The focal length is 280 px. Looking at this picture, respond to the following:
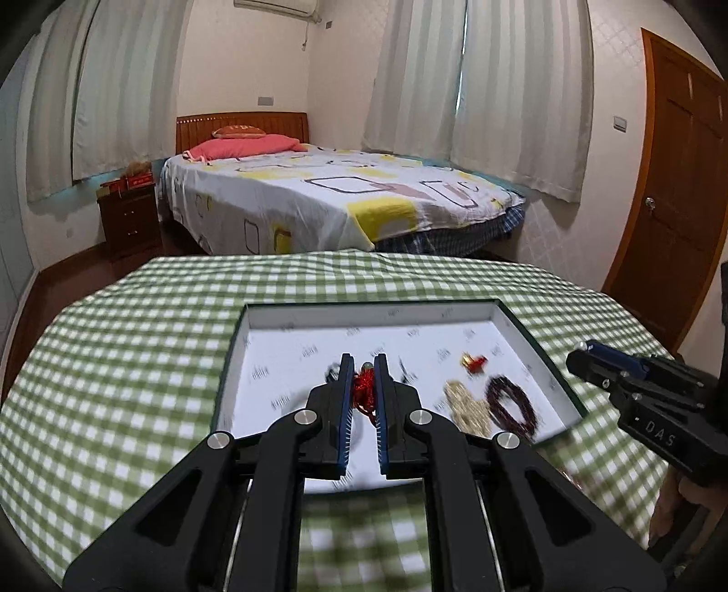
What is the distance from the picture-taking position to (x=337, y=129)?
7.589 feet

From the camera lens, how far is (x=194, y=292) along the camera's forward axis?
362 mm

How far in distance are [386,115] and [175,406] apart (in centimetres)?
222.9

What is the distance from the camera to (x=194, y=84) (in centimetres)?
151.4

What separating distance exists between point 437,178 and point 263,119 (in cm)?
191.7

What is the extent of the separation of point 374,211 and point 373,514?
55.3 centimetres

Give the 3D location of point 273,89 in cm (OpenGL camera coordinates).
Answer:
(-88.4, 198.0, -209.2)

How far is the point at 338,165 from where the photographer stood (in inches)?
46.81

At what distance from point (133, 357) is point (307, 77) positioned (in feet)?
10.190

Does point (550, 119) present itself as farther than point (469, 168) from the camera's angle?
No

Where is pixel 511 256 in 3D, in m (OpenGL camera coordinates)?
(0.984, 0.251, -1.679)

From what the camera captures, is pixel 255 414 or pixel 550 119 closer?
pixel 255 414

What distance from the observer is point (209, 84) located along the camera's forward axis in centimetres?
162.2

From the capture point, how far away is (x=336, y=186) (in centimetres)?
72.8

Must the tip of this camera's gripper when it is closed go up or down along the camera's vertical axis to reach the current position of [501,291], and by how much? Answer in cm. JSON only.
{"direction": "up", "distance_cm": 3.8}

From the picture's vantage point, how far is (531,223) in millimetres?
1514

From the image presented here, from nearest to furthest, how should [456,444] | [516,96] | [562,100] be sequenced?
[456,444] → [562,100] → [516,96]

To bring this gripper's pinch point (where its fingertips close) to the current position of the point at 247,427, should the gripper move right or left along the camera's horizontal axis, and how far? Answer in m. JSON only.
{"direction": "left", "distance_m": 0.099}

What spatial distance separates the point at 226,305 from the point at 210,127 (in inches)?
90.81

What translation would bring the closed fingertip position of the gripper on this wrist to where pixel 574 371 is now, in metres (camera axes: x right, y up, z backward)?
(0.142, -0.018, -0.014)

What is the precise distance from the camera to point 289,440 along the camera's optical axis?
67 millimetres

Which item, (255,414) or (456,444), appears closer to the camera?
(456,444)

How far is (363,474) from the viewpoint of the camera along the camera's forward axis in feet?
0.601

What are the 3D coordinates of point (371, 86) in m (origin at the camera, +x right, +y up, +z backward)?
(0.059, 1.751, -1.904)

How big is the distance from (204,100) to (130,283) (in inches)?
89.47

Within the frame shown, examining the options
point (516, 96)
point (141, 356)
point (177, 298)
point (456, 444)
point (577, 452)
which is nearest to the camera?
point (456, 444)

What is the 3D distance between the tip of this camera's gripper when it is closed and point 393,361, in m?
0.171
